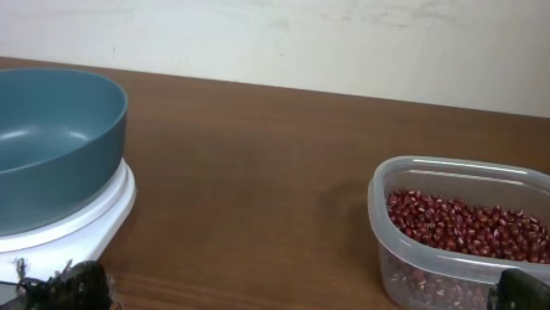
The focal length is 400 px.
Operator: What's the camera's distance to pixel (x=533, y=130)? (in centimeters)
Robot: roughly 54.5cm
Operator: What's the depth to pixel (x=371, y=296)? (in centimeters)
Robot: roughly 30.0cm
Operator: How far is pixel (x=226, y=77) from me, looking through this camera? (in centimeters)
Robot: roughly 63.4cm
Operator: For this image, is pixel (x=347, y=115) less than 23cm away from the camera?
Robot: no
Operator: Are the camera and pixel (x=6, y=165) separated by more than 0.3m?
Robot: yes
